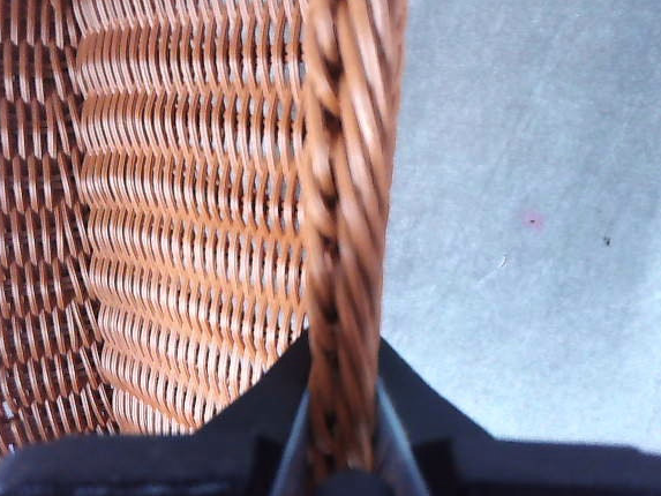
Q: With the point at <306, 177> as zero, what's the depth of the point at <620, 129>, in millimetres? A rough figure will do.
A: 170 mm
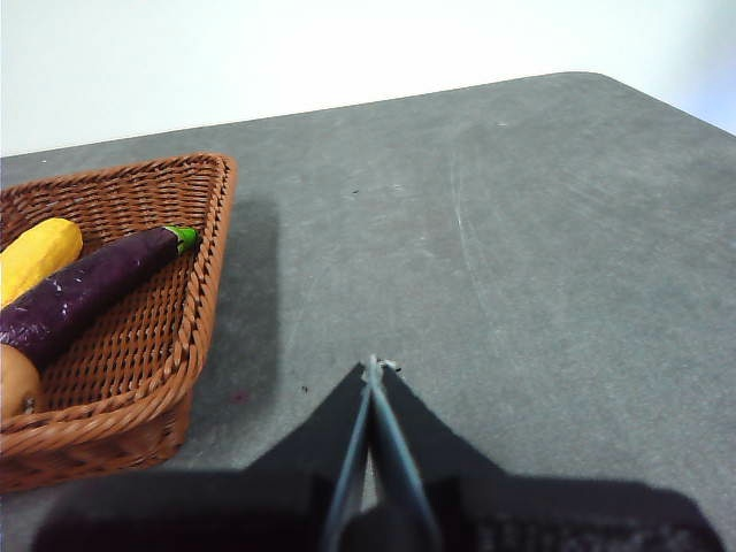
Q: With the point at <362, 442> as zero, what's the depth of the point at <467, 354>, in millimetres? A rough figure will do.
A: 196 mm
